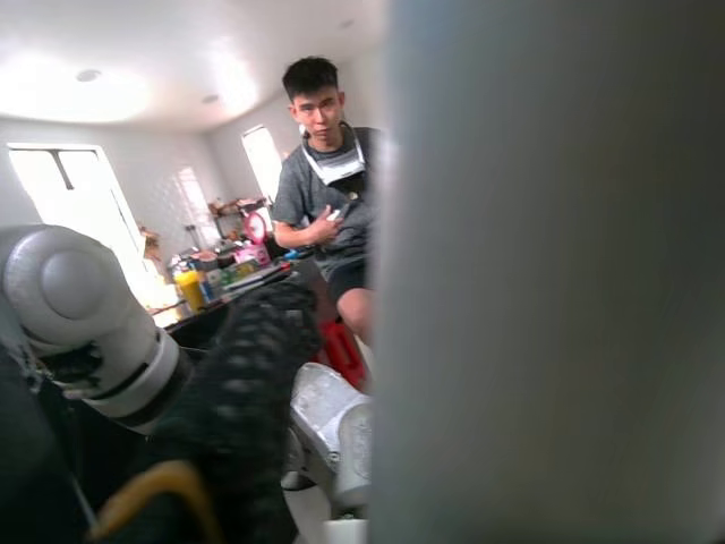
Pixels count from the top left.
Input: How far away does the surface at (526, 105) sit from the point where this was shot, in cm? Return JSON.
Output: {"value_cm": 7.6}
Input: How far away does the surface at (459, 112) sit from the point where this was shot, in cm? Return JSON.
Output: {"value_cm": 8.1}
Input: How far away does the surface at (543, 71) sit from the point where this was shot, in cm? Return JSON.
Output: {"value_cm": 7.5}
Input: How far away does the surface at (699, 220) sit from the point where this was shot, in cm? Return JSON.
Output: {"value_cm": 7.0}
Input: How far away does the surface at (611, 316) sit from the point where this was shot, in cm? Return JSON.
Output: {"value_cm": 7.3}
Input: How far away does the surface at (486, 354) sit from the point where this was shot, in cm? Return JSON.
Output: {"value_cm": 7.9}
